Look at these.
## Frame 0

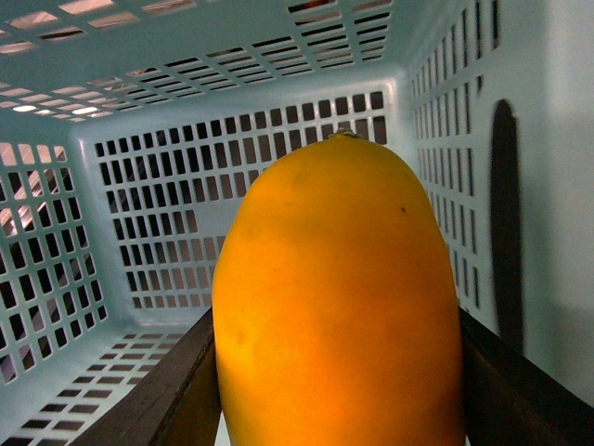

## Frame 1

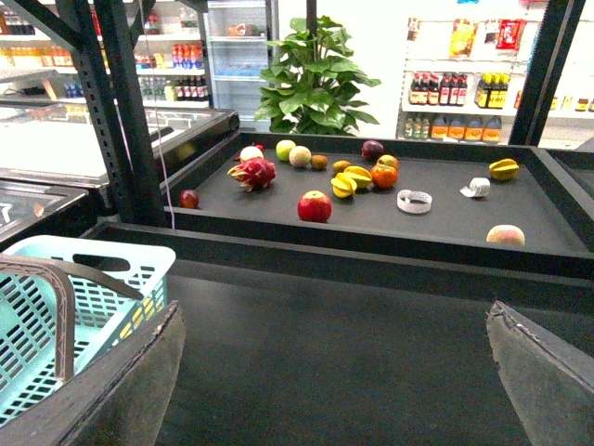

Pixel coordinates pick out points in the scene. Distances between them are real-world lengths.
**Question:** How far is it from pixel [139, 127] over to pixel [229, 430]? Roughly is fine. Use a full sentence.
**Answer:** The 3D distance between pixel [139, 127] and pixel [229, 430] comes to 26 inches.

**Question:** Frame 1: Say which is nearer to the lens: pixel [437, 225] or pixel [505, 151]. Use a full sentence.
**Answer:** Depth-wise, of pixel [437, 225] and pixel [505, 151], the nearer is pixel [437, 225].

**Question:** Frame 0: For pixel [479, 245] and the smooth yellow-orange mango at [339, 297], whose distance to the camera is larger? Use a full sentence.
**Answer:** Of pixel [479, 245] and the smooth yellow-orange mango at [339, 297], the more distant from the viewpoint is pixel [479, 245].

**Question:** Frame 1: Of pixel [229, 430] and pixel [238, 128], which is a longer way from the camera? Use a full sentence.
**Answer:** In terms of distance to the camera, between pixel [229, 430] and pixel [238, 128] the larger belongs to pixel [238, 128].

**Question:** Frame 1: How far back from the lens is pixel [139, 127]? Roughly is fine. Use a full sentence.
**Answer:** The camera is separated from pixel [139, 127] by 33 inches.

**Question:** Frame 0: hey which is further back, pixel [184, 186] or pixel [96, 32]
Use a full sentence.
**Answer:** Of the pair pixel [184, 186] and pixel [96, 32], the one farther out is pixel [184, 186].

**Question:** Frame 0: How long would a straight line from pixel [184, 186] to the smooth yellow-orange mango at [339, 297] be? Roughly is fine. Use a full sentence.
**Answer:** The estimated distance from the smooth yellow-orange mango at [339, 297] to pixel [184, 186] is 12 inches.

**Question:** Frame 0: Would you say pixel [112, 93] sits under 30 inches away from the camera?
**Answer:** Yes.

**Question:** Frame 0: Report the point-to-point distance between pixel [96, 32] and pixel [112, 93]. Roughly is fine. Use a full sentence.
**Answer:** As the crow flies, pixel [96, 32] to pixel [112, 93] is 4 inches.

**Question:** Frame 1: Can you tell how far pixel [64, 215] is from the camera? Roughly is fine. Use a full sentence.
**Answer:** The camera depth at pixel [64, 215] is 33 inches.

